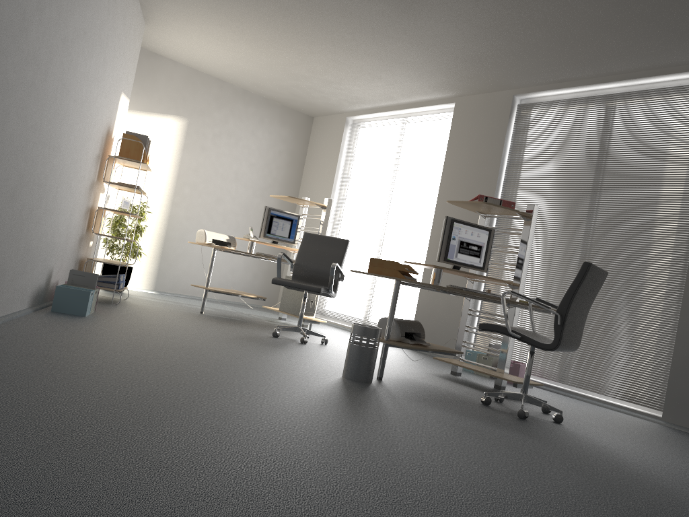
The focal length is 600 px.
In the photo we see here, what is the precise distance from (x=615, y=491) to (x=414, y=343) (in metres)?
1.97

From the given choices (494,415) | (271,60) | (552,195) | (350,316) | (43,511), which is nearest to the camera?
(43,511)

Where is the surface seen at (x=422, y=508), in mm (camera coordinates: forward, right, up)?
(1856, 244, -778)

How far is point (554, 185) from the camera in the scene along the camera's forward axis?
19.4 ft

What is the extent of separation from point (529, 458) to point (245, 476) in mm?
1520

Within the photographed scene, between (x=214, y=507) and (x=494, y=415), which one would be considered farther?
(x=494, y=415)

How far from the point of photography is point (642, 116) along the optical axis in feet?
17.6

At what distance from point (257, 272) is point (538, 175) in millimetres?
4360

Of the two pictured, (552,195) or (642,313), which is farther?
(552,195)

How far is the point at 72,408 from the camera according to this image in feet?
7.17

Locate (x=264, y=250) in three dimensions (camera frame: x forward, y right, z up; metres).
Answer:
(8.81, -1.19, 0.12)

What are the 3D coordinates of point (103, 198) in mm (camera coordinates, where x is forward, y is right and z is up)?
(6195, -2505, 618)

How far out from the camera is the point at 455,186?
6775mm

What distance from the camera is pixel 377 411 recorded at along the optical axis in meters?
3.15

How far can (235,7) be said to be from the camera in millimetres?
5689

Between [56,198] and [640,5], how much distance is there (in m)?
4.46

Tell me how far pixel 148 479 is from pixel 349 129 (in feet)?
24.2

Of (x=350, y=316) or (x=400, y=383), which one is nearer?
(x=400, y=383)

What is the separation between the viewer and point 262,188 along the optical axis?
8687mm

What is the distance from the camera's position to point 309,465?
2058mm

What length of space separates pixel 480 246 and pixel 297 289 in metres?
1.84

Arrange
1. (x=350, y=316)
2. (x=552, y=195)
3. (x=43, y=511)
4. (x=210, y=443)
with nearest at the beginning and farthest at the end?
(x=43, y=511)
(x=210, y=443)
(x=552, y=195)
(x=350, y=316)

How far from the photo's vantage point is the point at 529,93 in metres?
6.24
